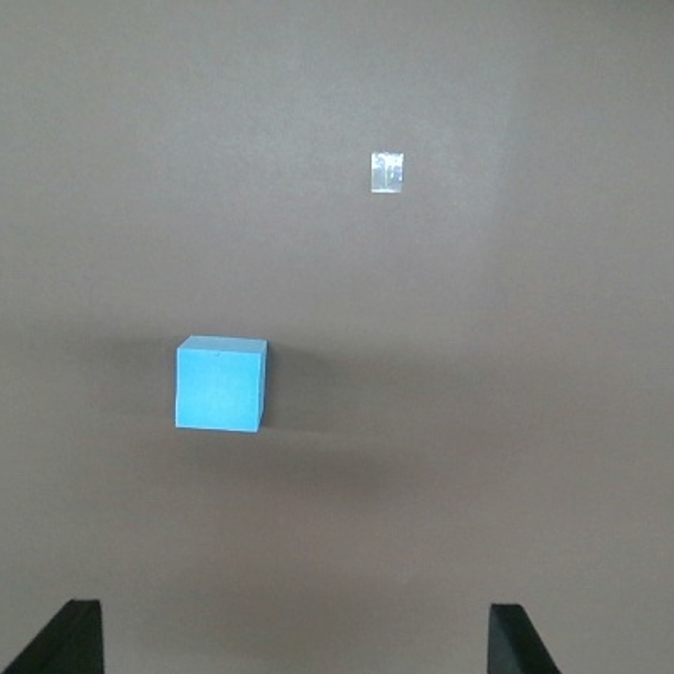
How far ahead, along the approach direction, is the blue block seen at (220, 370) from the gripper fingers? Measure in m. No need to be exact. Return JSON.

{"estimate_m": 0.32}

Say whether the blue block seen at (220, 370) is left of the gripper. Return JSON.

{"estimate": true}

